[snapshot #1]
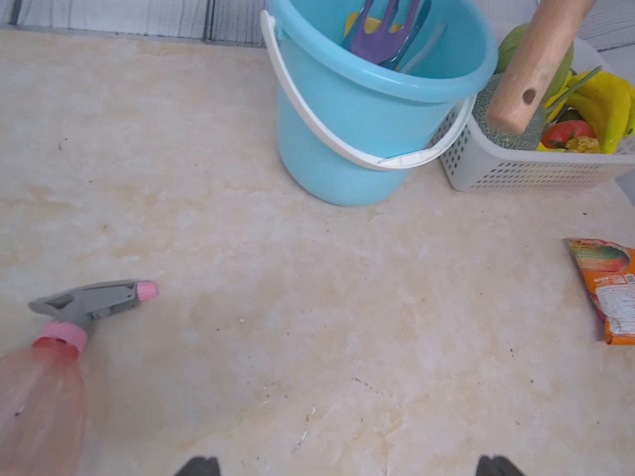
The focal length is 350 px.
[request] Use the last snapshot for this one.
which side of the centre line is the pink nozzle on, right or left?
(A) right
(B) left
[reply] B
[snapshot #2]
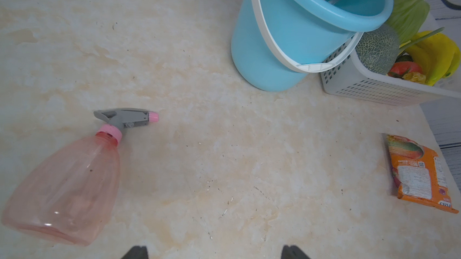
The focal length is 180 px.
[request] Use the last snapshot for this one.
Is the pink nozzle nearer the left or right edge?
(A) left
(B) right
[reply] A
